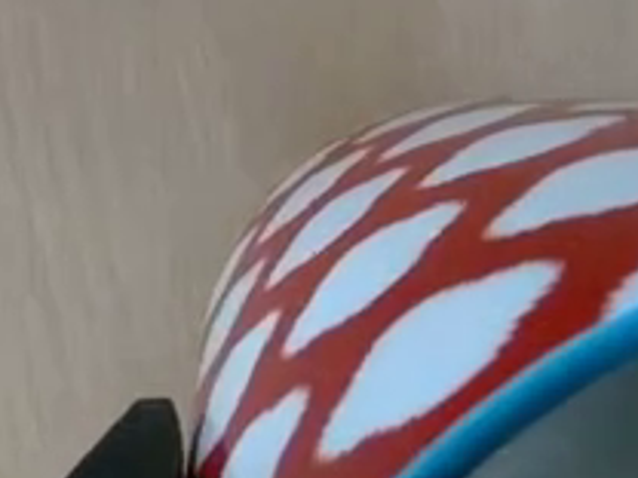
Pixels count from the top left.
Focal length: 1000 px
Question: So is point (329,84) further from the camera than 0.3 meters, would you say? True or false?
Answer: False

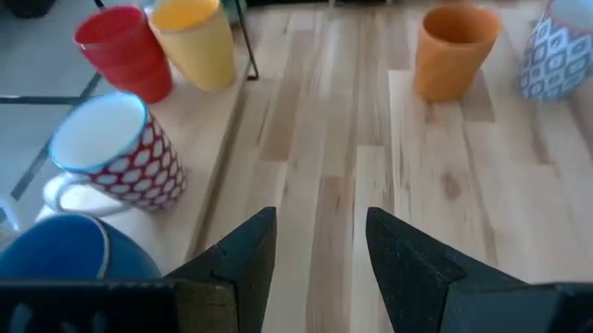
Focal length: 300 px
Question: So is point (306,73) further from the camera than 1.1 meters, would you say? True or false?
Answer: False

